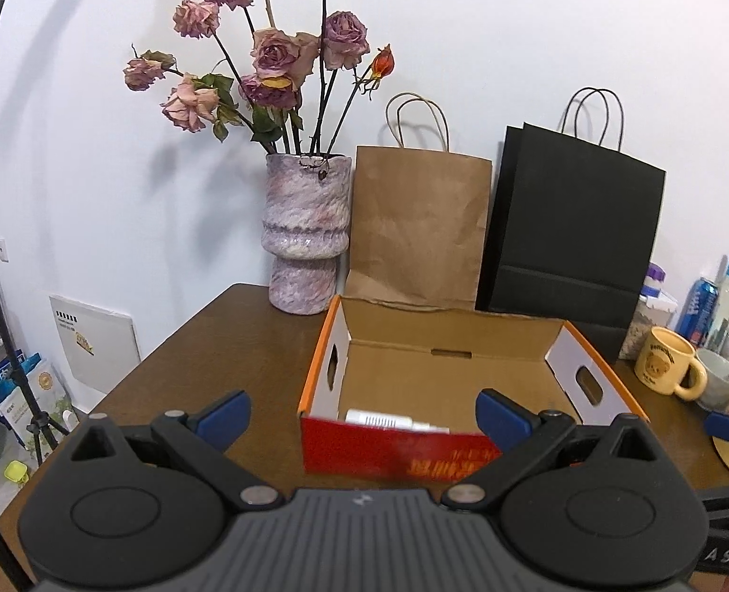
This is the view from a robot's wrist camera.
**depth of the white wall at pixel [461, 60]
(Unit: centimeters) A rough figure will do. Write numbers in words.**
forty-five centimetres

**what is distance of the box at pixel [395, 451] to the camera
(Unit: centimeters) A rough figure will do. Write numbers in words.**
twenty-five centimetres

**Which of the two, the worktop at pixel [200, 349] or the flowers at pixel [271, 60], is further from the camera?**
the worktop

